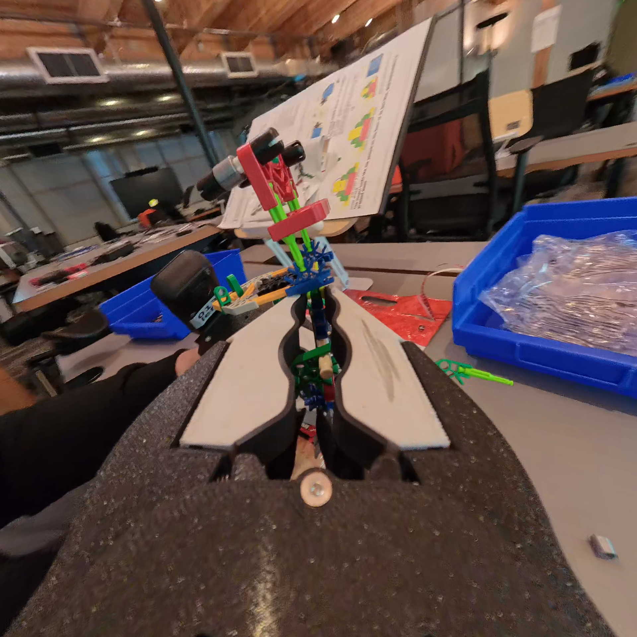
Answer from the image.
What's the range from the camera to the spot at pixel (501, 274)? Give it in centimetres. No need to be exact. Estimated at 39 centimetres.
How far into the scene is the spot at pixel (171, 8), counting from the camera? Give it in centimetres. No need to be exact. Approximately 388 centimetres.
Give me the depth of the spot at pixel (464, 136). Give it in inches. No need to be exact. Approximately 44 inches.
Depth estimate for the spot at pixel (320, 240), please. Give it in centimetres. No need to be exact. It's roughly 48 centimetres from the lens.
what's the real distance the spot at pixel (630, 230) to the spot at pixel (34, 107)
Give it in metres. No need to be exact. Just about 6.93 metres.
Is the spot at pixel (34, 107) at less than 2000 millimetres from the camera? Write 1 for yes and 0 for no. 0
